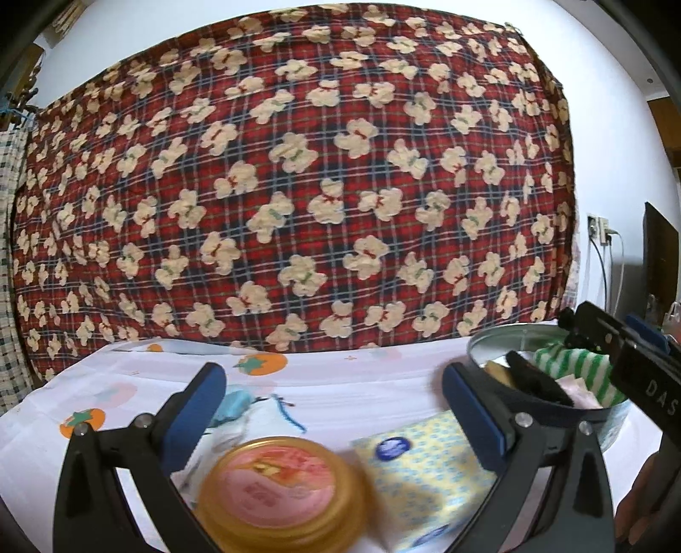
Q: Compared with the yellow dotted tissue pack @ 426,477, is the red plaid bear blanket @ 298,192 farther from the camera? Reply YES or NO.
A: YES
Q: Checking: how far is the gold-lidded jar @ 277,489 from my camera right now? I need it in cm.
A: Maybe 12.6 cm.
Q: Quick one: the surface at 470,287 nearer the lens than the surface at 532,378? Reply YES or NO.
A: NO
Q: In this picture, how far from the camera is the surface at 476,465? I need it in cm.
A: Close to 12.5 cm.
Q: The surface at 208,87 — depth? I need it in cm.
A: I'd say 35.7 cm.
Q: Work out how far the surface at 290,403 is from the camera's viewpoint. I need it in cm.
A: It's roughly 31.4 cm from the lens.
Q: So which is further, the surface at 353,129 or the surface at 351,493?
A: The surface at 353,129 lies farther out.
